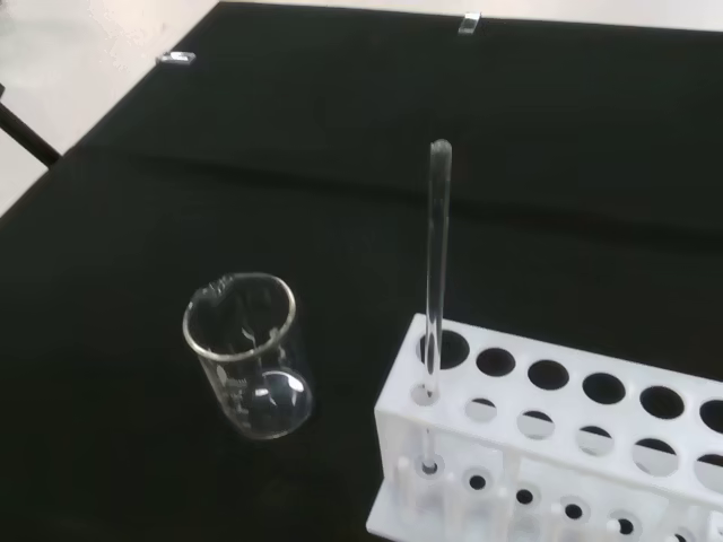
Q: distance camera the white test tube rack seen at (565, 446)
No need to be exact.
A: I'd estimate 34 cm.
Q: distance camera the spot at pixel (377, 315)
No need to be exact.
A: I'd estimate 53 cm.
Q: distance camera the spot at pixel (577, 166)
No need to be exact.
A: I'd estimate 62 cm.
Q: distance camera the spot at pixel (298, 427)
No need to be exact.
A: I'd estimate 47 cm.
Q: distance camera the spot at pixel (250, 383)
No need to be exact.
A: I'd estimate 41 cm.
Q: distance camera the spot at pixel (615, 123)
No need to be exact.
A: I'd estimate 66 cm.
